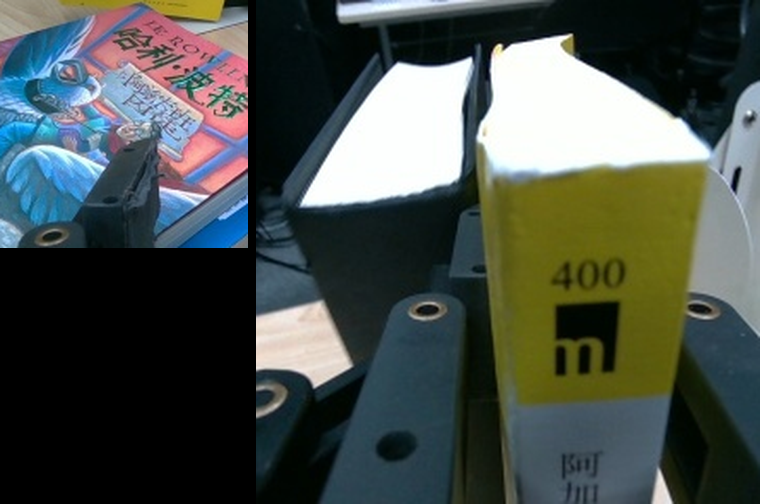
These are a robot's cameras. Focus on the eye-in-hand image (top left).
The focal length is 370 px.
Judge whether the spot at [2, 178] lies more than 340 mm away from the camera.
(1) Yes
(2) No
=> 2
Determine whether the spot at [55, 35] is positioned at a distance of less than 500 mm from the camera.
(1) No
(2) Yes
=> 2
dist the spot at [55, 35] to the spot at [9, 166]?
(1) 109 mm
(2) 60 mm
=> 1
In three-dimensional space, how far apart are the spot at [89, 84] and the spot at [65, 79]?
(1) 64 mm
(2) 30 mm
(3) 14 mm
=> 3
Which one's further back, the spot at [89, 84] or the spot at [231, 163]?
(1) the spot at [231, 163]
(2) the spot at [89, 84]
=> 2
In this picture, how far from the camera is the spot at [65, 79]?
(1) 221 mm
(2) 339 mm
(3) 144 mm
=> 1
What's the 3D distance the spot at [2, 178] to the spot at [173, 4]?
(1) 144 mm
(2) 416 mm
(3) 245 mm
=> 3
